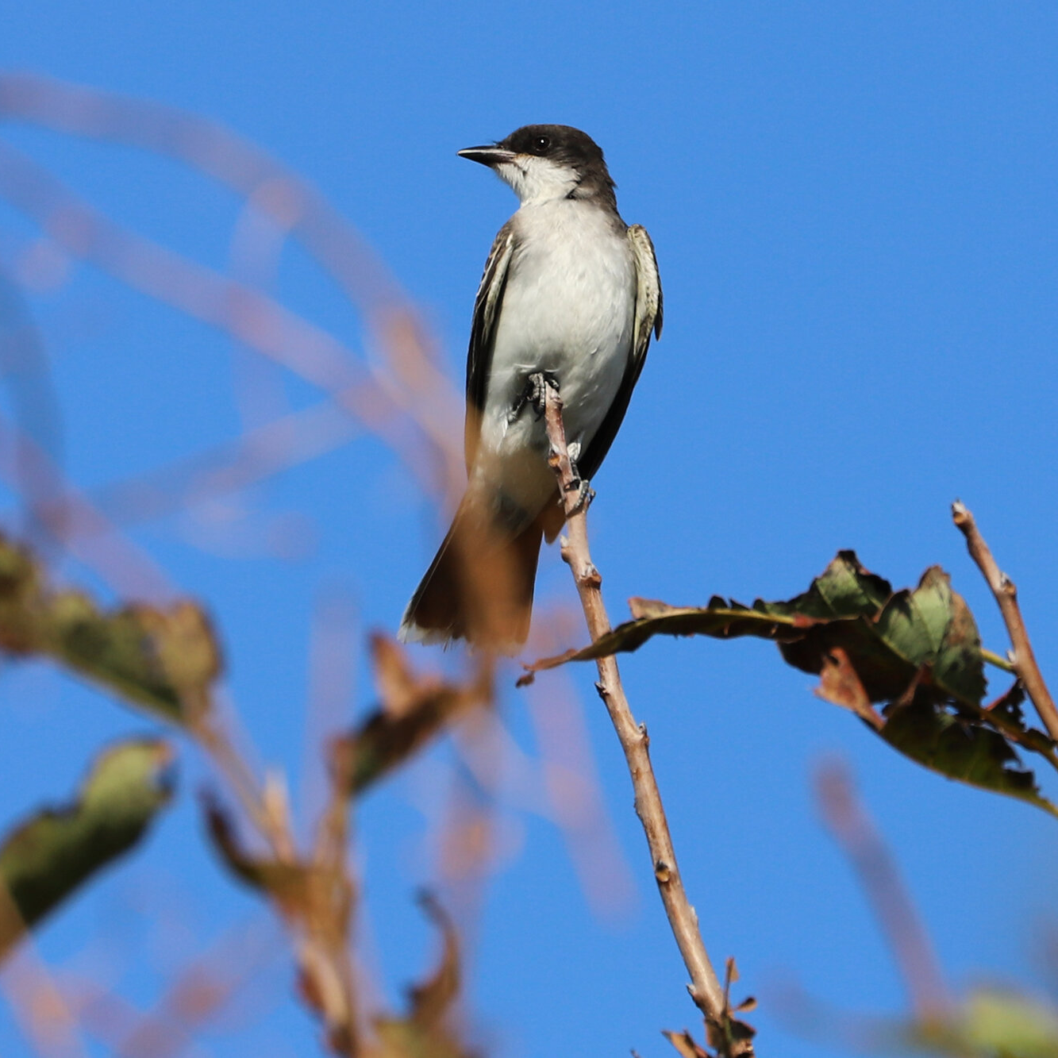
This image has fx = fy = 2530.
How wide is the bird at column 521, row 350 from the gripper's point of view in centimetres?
5.8
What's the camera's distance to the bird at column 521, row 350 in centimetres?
89.1
